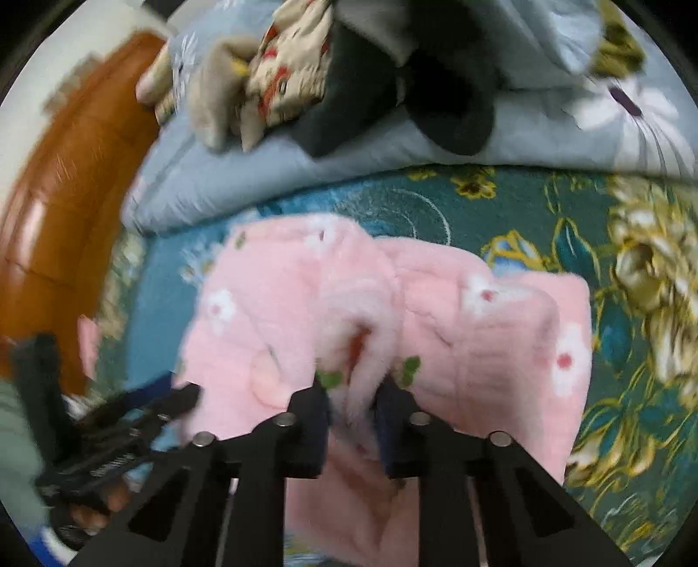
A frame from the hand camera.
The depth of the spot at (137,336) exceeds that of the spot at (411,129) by 0.242 metres.
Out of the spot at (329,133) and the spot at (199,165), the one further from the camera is the spot at (199,165).
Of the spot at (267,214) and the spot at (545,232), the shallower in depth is the spot at (545,232).
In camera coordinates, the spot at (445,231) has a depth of 0.204 metres.
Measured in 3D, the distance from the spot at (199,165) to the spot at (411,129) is 0.364 metres.
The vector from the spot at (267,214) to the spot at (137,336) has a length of 0.413 metres.
